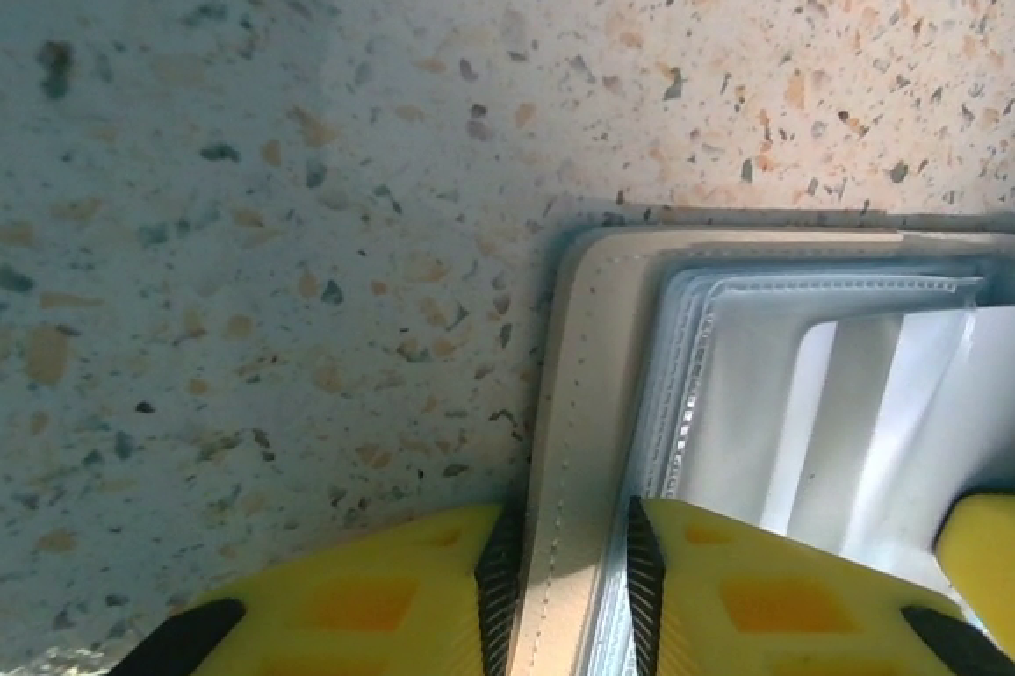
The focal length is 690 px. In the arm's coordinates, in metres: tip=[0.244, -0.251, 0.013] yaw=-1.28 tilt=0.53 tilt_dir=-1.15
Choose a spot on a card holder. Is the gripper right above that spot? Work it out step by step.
Card holder: pixel (589, 336)
Spot straight below the gripper: (571, 531)
Offset right in the picture ~ 0.002 m
Offset up in the picture ~ 0.029 m
Picture right, in the arm's axes = (cos(yaw), sin(yaw)) = (cos(-1.28), sin(-1.28)) = (0.287, -0.958)
Picture up, in the arm's axes = (-sin(yaw), cos(yaw)) = (0.958, 0.287)
Move = offset right * picture right + offset up * picture up = 0.002 * (0.287, -0.958) + 0.029 * (0.958, 0.287) = (0.028, 0.006) m
New position = tip + move = (0.244, -0.251) + (0.028, 0.006) = (0.272, -0.245) m
Length of the move = sqrt(0.028**2 + 0.006**2) = 0.029 m
Lined up (within 0.02 m)? 0.029 >= 0.02, so no
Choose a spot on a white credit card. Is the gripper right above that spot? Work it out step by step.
White credit card: pixel (984, 388)
Spot straight below the gripper: (571, 531)
Offset right in the picture ~ 0.074 m
Offset up in the picture ~ 0.005 m
Picture right, in the arm's axes = (cos(yaw), sin(yaw)) = (cos(-1.28), sin(-1.28)) = (0.287, -0.958)
Picture up, in the arm's axes = (-sin(yaw), cos(yaw)) = (0.958, 0.287)
Move = offset right * picture right + offset up * picture up = 0.074 * (0.287, -0.958) + 0.005 * (0.958, 0.287) = (0.026, -0.069) m
New position = tip + move = (0.244, -0.251) + (0.026, -0.069) = (0.270, -0.320) m
Length of the move = sqrt(0.026**2 + (-0.069)**2) = 0.074 m
Lined up (within 0.02 m)? 0.074 >= 0.02, so no
